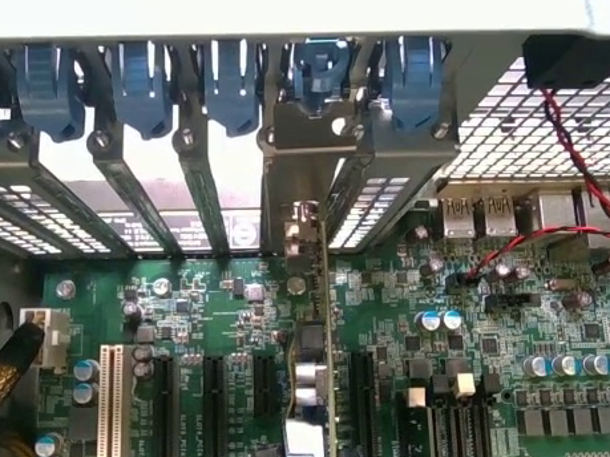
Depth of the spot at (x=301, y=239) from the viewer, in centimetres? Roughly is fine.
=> 18 centimetres
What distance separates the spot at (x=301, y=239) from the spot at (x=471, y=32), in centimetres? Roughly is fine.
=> 10 centimetres
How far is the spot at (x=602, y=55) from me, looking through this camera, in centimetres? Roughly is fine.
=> 10 centimetres
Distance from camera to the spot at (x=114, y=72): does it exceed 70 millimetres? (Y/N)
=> Y
